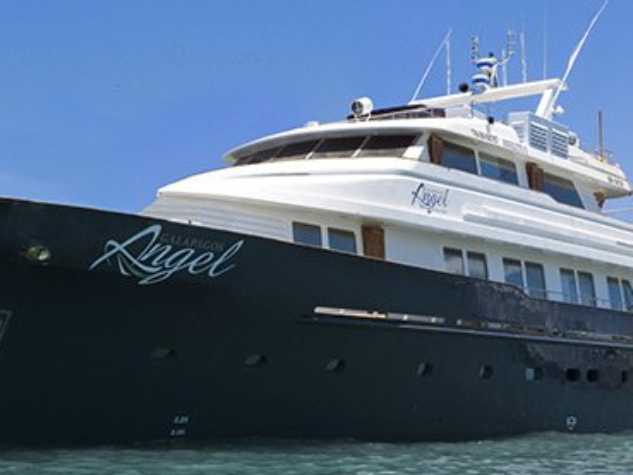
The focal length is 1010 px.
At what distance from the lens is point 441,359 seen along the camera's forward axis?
14.5 metres

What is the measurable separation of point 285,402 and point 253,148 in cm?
579

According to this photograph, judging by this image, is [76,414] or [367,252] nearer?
[76,414]

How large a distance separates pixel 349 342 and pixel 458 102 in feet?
31.4

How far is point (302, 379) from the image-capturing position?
12958 mm

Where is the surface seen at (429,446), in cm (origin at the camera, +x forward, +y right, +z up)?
(1407, 155, -289)

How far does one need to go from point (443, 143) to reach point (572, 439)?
518cm

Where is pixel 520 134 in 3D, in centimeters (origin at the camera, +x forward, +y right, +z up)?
(1869, 373, 189)

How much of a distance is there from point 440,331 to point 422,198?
212 cm

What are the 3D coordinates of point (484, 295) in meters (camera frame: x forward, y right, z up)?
(15.15, 2.49, -0.86)

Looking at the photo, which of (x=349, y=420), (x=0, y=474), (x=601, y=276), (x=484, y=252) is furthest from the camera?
(x=601, y=276)

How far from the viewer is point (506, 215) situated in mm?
16621

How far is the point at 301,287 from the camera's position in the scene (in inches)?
493

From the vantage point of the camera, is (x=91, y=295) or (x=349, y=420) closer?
(x=91, y=295)

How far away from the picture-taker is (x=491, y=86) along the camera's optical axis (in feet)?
73.8

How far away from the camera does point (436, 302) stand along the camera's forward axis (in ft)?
46.8

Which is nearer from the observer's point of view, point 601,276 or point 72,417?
point 72,417

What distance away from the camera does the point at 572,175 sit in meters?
19.4

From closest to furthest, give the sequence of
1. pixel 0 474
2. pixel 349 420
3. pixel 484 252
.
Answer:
1. pixel 0 474
2. pixel 349 420
3. pixel 484 252

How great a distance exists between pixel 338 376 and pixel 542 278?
5619 mm

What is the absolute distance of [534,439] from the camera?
15.9 metres

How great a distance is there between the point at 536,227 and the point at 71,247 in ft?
29.1

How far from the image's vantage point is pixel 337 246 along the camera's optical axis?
1450cm
